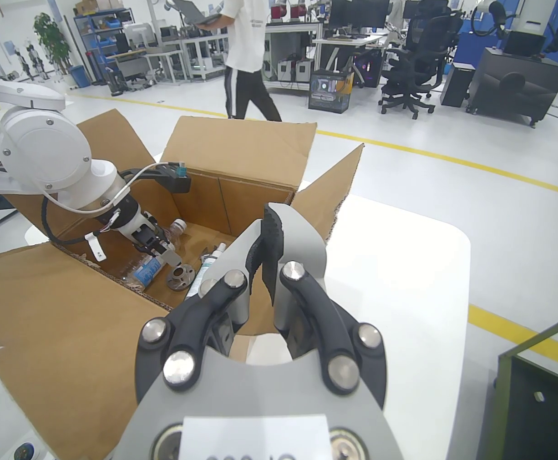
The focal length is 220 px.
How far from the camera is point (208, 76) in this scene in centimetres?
422.6

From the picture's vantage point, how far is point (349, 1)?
2.350 metres

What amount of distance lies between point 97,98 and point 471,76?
6.115 metres

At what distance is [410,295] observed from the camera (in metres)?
0.380

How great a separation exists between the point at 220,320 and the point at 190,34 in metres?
5.255

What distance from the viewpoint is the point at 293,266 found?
89mm

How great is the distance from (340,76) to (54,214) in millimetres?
2915

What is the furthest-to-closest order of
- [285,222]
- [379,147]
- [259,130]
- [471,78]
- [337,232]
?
[471,78]
[379,147]
[337,232]
[259,130]
[285,222]

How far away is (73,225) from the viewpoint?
308 millimetres

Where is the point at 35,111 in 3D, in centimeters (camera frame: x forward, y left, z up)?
(16.3, 22.1, 10.7)

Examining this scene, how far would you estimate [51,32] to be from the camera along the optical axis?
339.5cm

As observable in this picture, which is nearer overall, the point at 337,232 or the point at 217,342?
the point at 217,342

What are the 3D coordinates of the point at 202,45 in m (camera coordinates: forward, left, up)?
(3.790, 1.462, 3.540)

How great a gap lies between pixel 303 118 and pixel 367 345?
108.67 inches

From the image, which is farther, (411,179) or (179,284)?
(411,179)

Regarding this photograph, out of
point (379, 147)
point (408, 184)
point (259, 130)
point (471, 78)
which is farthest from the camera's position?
point (471, 78)

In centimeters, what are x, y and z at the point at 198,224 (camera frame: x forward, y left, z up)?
(51.5, 19.7, 1.4)

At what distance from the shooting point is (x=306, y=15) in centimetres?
301.5

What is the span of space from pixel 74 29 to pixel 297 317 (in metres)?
6.650

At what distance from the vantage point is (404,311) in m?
0.361

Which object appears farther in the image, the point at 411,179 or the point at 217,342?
the point at 411,179

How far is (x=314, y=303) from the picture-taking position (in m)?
0.076

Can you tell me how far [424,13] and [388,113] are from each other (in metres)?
1.151
